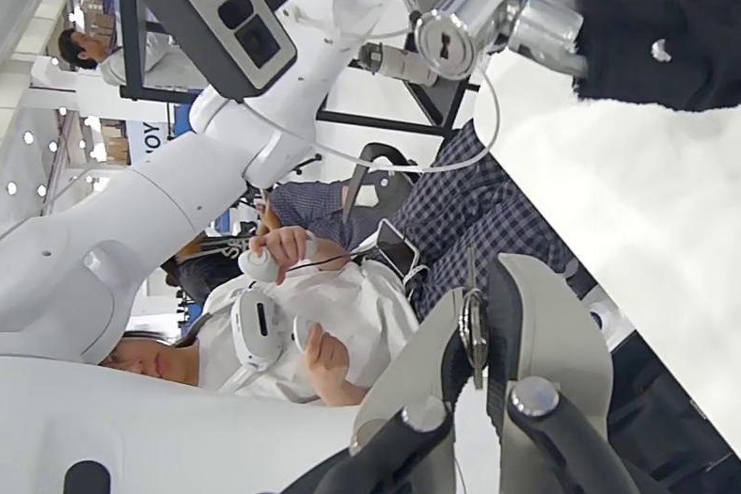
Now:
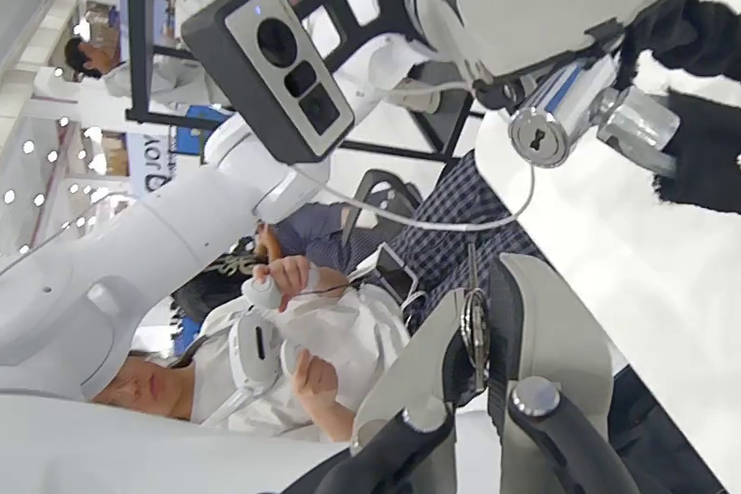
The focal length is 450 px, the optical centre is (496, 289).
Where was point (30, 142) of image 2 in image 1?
[30, 133]
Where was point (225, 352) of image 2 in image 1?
[228, 329]
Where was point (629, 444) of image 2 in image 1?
[632, 413]
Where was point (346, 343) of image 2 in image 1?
[349, 318]
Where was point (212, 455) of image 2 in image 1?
[213, 415]
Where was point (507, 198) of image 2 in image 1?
[506, 164]
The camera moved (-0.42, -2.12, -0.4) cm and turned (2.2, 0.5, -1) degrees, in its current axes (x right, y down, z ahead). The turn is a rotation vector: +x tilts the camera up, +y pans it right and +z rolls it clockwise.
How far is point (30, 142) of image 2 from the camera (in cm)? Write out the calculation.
Match in image 1: (30, 133)
Lens distortion: too large to triangulate
Depth ~ 453.2 cm
